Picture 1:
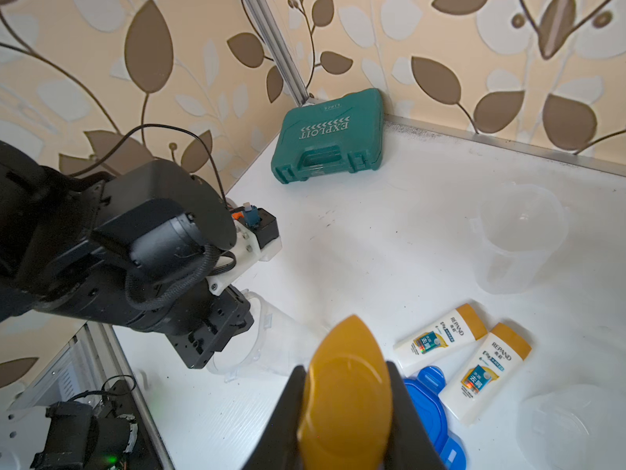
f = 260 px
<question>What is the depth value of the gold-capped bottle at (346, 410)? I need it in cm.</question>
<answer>6.8</answer>
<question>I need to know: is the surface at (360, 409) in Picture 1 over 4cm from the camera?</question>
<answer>yes</answer>
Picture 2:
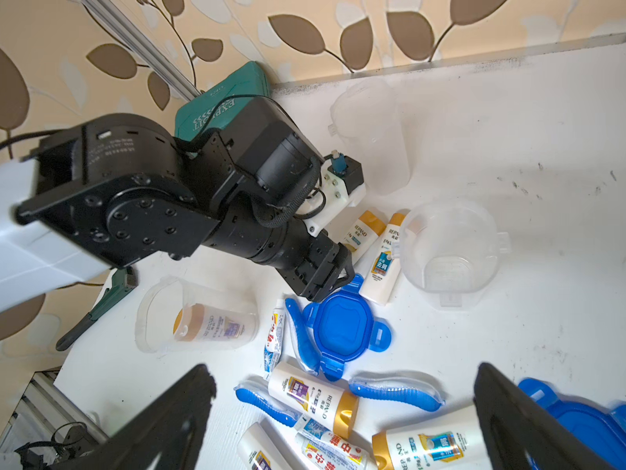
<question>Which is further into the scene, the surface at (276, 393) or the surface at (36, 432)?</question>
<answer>surface at (36, 432)</answer>
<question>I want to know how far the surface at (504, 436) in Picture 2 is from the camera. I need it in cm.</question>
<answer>7.6</answer>
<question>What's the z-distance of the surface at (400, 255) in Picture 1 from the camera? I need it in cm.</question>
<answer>42.7</answer>
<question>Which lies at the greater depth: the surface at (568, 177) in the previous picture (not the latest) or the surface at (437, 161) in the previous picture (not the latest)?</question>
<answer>surface at (437, 161) in the previous picture (not the latest)</answer>
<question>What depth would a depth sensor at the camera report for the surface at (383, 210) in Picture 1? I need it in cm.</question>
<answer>48.0</answer>
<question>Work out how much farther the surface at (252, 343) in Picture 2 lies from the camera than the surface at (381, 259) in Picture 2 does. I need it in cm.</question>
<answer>7.4</answer>
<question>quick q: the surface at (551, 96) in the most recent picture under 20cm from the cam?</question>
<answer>no</answer>
